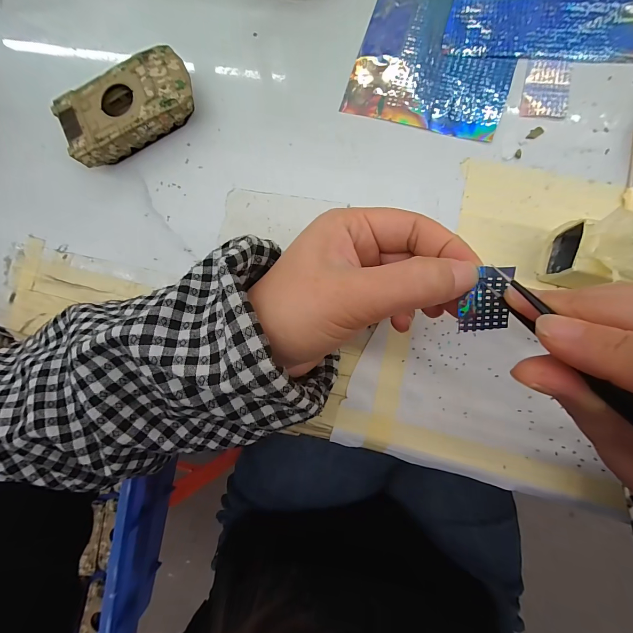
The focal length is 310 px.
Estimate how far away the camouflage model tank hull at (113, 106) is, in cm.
22.6
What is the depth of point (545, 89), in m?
0.199
